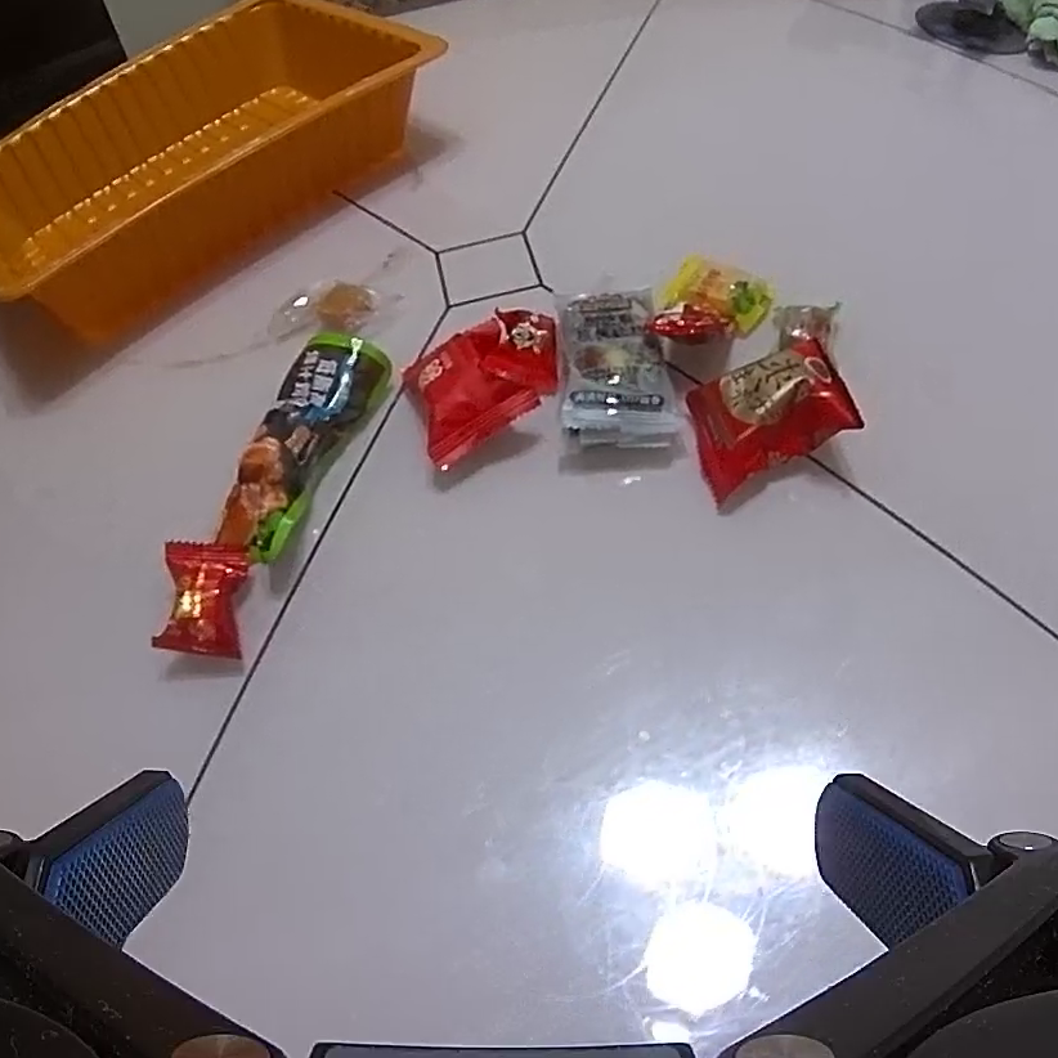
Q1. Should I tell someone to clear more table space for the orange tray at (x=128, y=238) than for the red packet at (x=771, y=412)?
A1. yes

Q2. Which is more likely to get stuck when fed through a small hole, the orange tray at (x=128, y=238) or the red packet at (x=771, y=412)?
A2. the orange tray

